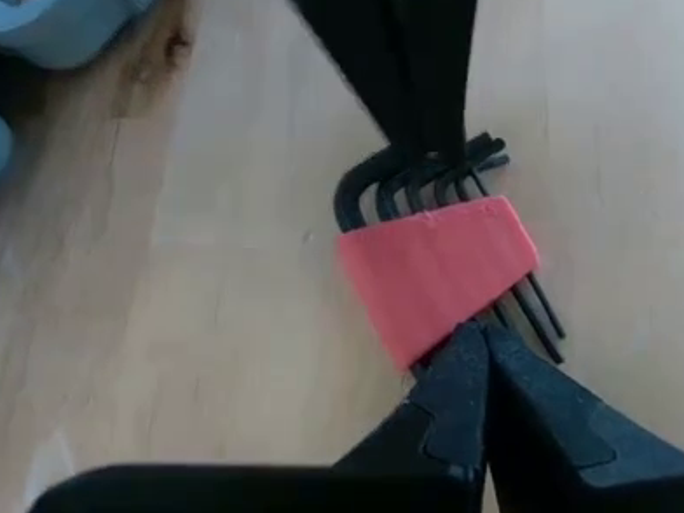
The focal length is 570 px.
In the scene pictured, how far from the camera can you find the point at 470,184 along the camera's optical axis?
0.119 metres

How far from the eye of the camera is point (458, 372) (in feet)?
0.273

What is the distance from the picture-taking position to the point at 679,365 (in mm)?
99

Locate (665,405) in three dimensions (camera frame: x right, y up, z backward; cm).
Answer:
(6.0, -2.8, -9.8)

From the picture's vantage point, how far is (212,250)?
0.421 feet

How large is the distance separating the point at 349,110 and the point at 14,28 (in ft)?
0.242

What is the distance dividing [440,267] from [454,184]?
2.1 cm

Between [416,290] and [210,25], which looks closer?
[416,290]

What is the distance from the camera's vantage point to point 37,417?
0.407 feet

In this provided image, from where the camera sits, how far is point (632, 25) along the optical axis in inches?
4.90

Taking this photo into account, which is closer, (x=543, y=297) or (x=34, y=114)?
(x=543, y=297)

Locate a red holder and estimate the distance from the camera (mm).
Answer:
[437,274], 106 mm

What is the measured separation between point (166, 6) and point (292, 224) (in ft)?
0.241

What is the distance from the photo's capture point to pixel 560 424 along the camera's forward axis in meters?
0.065

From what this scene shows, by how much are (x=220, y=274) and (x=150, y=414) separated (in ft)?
0.103

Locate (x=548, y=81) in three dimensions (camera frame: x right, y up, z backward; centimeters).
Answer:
(4.7, 4.0, -12.4)

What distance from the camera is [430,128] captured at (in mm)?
96
